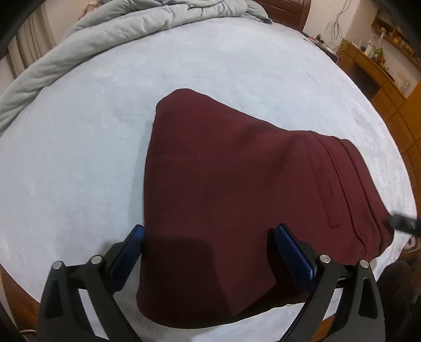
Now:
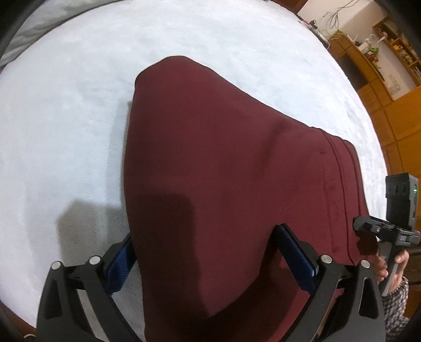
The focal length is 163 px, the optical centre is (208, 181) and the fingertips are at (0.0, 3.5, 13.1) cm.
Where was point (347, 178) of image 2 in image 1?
[346, 175]
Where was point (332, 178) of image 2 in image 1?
[327, 176]
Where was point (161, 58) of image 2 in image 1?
[172, 91]
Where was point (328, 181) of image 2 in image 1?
[323, 179]
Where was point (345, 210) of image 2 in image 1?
[348, 207]
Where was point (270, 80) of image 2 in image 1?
[272, 99]
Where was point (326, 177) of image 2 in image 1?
[321, 175]
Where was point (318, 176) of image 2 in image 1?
[312, 175]
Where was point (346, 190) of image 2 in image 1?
[346, 187]
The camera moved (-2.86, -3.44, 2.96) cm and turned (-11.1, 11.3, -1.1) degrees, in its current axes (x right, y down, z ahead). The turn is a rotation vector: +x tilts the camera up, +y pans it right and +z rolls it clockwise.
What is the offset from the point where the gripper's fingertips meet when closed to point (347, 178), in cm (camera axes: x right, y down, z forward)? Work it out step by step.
Same point in image 1: (346, 175)
Lens distortion: too large to triangulate
Depth by eye ≈ 15.1 cm
Right of the camera ≈ 17.8 cm
Down from the camera ≈ -0.3 cm
From the fingertips = (right, down, depth) - fingertips = (17.8, -0.3, 15.1) - (0.0, 3.5, 13.1) = (17.8, -3.8, 2.0) cm
Would closing now pinch that exact spot? no
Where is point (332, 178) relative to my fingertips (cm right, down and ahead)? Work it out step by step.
Same point in image 1: (327, 176)
Lens distortion: too large to triangulate
Depth by eye ≈ 14.4 cm
Right of the camera ≈ 13.9 cm
Down from the camera ≈ -0.3 cm
From the fingertips = (right, down, depth) - fingertips = (13.9, -0.3, 14.4) - (0.0, 3.5, 13.1) = (13.9, -3.8, 1.3) cm
Would closing now pinch that exact spot? no
